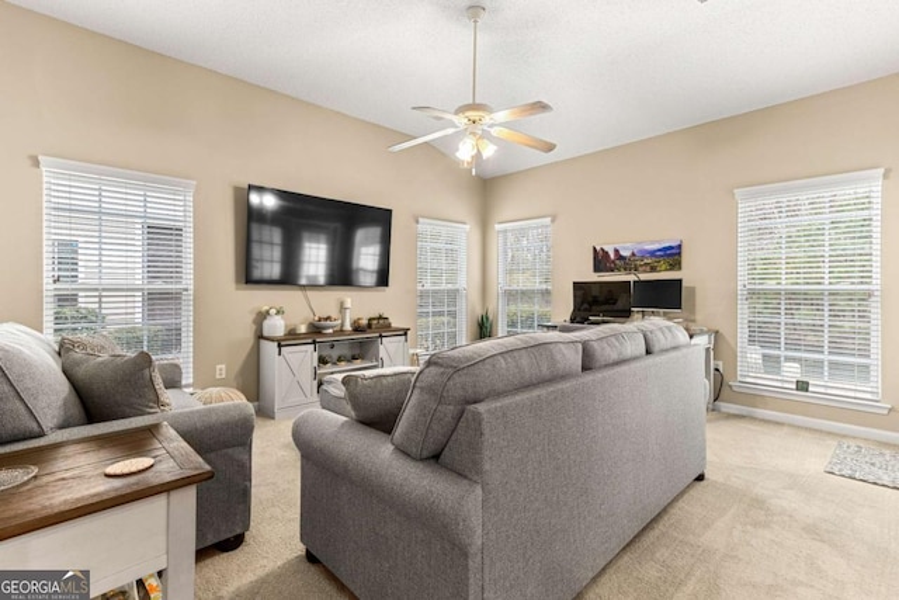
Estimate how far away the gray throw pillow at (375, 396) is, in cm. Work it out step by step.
Edge pixels: (341, 379), (414, 379)
Physical size ≈ 28.6 cm
Size in the image = 414 - 341 = 73 px
Focal length ≈ 430 px
Depth = focal length * physical size / size in the image = 430 * 28.6 / 73 = 168.5 cm
